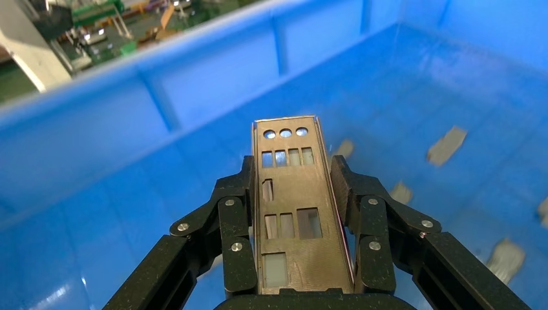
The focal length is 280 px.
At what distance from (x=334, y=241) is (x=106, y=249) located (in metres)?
0.143

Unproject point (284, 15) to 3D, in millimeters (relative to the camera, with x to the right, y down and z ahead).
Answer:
(9, -124, 241)

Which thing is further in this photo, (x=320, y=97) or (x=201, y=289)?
(x=320, y=97)

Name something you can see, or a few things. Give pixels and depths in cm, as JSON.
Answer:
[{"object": "plate", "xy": [291, 201], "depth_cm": 15.3}]

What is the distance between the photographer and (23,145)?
0.173 meters

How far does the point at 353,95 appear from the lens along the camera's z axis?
10.22 inches

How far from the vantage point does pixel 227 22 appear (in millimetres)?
217

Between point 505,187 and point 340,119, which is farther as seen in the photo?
point 340,119

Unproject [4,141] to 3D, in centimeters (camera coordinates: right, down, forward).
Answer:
(-16.1, -1.0, 16.6)

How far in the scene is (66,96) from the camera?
17.5cm

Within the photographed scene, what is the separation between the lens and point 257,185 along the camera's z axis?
0.532 ft

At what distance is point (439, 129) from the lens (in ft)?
0.737

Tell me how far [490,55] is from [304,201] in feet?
0.911

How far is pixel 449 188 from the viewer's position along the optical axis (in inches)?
7.43

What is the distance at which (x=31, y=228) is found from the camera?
19.1 cm

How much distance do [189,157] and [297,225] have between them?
0.385ft

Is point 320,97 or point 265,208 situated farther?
point 320,97

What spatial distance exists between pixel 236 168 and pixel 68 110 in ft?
0.379
